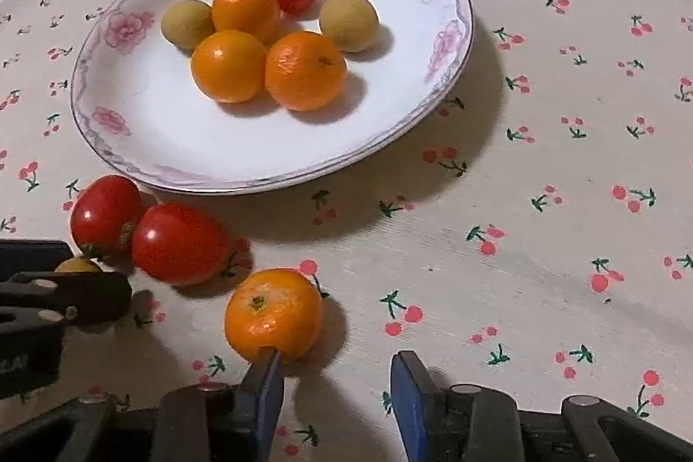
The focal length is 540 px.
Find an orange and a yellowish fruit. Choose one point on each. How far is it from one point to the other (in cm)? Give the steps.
Orange: at (307, 66), depth ≈ 20.9 cm
Yellowish fruit: at (347, 14), depth ≈ 22.8 cm
Difference across the image ≈ 3.6 cm
Depth difference = 22.8 − 20.9 = 1.9 cm
Straight-line distance = √(difference across the image² + depth difference²) = √(3.6² + 1.9²) = 4.1 cm
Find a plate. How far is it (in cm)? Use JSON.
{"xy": [137, 103], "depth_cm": 24.2}
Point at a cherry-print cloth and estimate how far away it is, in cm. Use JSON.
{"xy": [647, 201], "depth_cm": 19.4}
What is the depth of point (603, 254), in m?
0.187
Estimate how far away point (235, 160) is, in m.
0.222
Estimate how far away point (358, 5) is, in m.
0.229
